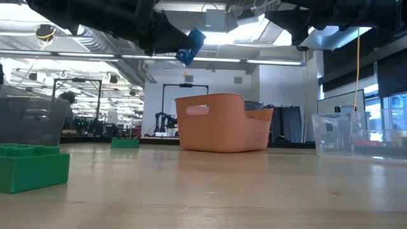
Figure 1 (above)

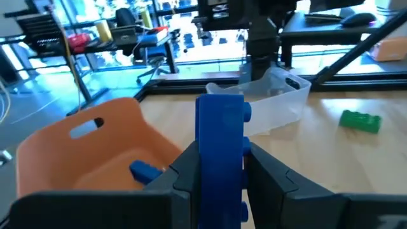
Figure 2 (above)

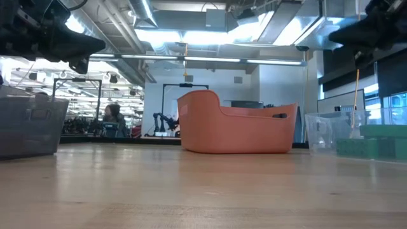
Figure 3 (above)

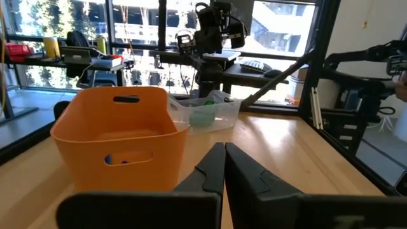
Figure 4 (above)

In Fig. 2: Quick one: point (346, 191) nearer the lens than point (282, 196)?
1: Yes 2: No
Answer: 2
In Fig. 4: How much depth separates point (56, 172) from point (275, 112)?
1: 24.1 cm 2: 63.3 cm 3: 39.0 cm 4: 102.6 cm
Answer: 3
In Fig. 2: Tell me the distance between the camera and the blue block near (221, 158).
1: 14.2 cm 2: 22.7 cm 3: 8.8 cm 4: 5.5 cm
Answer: 3
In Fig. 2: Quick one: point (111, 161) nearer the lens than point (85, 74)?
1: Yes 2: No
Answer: 1
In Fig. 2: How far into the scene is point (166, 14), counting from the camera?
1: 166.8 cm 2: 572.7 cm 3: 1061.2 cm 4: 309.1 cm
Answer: 4
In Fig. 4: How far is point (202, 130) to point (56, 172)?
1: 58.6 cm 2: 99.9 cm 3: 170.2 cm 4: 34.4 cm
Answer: 4
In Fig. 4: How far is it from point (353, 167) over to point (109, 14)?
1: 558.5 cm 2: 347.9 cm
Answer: 2
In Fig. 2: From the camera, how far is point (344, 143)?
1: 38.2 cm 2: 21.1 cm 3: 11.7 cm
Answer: 1
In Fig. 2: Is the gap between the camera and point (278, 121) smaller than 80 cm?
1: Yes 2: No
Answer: 1
